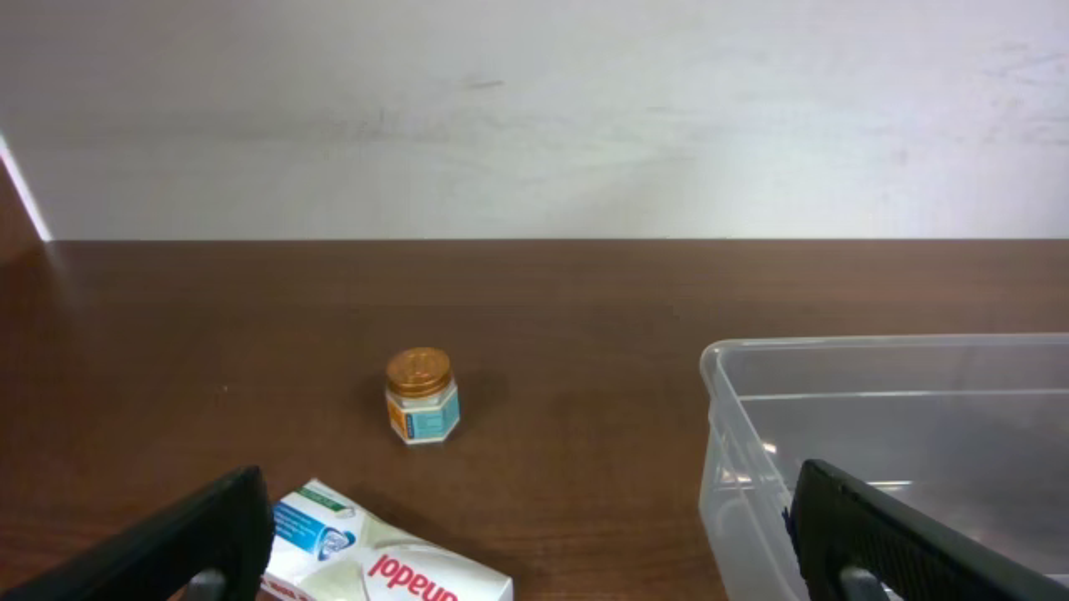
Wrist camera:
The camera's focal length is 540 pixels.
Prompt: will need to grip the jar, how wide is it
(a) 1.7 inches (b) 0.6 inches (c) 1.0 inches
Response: a

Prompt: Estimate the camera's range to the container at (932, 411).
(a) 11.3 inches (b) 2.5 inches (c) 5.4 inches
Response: a

